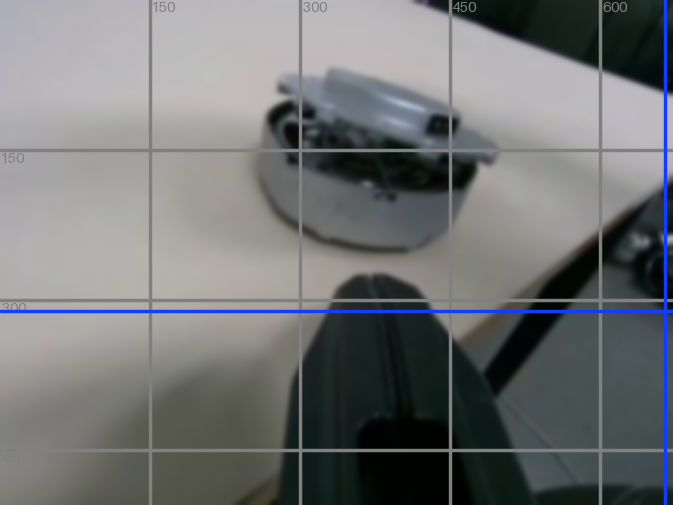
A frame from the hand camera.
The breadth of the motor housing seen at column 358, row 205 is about 3 in.
